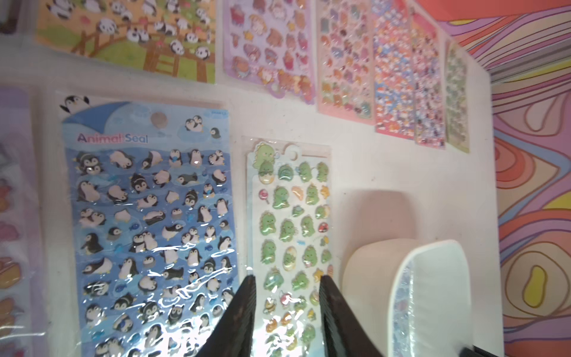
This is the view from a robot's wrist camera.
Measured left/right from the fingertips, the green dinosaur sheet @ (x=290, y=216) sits four millimetres right.
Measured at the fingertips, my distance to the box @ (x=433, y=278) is two hundred fifty-seven millimetres.
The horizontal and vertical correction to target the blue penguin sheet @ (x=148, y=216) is ninety-four millimetres left and three millimetres up.
